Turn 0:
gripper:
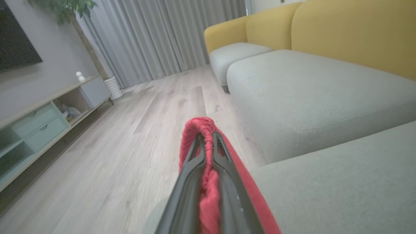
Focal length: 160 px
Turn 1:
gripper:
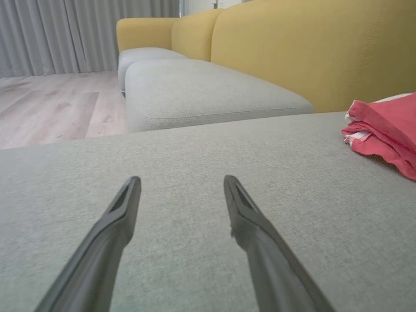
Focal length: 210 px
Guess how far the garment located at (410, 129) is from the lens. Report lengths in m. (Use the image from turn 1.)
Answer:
0.253 m
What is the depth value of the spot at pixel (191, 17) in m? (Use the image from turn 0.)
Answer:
2.941 m
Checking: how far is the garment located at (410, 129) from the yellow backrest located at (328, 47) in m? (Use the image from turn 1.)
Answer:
0.545 m
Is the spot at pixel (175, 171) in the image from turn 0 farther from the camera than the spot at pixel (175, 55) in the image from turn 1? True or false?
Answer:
false
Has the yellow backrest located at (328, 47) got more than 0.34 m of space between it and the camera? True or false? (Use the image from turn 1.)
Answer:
true
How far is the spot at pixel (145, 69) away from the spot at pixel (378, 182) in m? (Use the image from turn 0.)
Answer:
3.651 m
